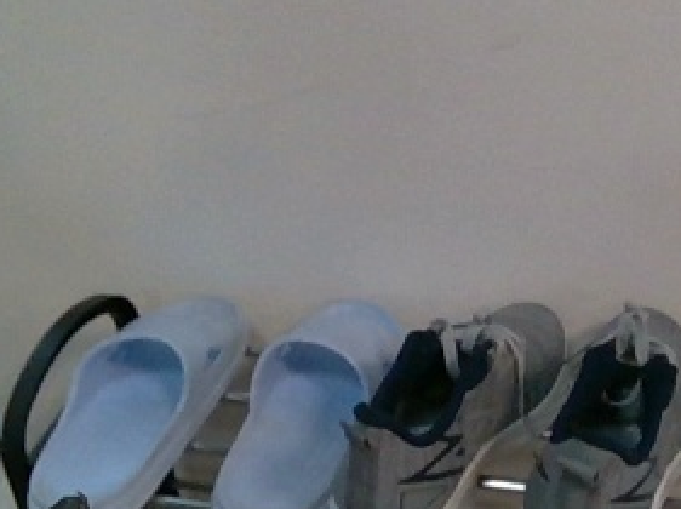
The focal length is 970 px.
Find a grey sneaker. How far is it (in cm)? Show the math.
Pixel: (468, 379)
Opposite edges: (370, 400), (480, 461)
Size in pixels = sqrt((480 - 370)**2 + (461 - 400)**2) = 126 px
Real size ~ 7.4 cm
Depth = focal length * real size / size in pixels = 970 * 7.4 / 126 = 57.0 cm
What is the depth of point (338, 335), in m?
0.642
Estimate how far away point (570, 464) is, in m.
0.506
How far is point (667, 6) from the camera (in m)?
0.537
